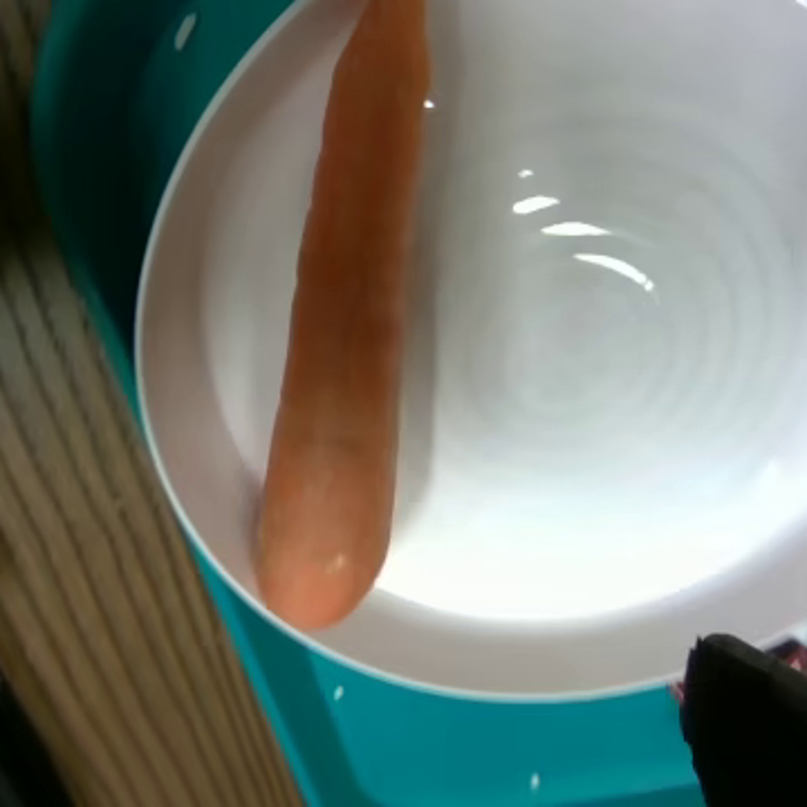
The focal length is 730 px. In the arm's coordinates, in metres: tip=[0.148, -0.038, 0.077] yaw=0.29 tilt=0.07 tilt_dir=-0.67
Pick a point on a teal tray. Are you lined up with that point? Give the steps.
Teal tray: at (386, 743)
Spot straight below the gripper: (324, 425)
Error right in the picture ≈ 0.021 m
Error up in the picture ≈ -0.139 m
Picture right, in the arm's axes = (cos(yaw), sin(yaw)) = (cos(0.29), sin(0.29)) = (0.958, 0.286)
Picture up, in the arm's axes = (-sin(yaw), cos(yaw)) = (-0.286, 0.958)
Move = error right · picture right + error up · picture up = 0.021 · (0.958, 0.286) + (-0.139) · (-0.286, 0.958) = (0.060, -0.127) m
Target = tip + move = (0.148, -0.038) + (0.060, -0.127) = (0.208, -0.165) m
Distance to move = √(0.060² + (-0.127)²) = 0.140 m
Lined up (within 0.02 m)? 0.140 ≥ 0.02, so no
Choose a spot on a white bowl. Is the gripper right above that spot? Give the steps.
White bowl: at (734, 335)
Spot straight below the gripper: (324, 425)
Error right in the picture ≈ 0.093 m
Error up in the picture ≈ 0.011 m
Picture right, in the arm's axes = (cos(yaw), sin(yaw)) = (cos(0.29), sin(0.29)) = (0.958, 0.286)
Picture up, in the arm's axes = (-sin(yaw), cos(yaw)) = (-0.286, 0.958)
Move = error right · picture right + error up · picture up = 0.093 · (0.958, 0.286) + 0.011 · (-0.286, 0.958) = (0.086, 0.037) m
Target = tip + move = (0.148, -0.038) + (0.086, 0.037) = (0.234, -0.001) m
Distance to move = √(0.086² + 0.037²) = 0.094 m
Lined up (within 0.02 m)? 0.094 ≥ 0.02, so no
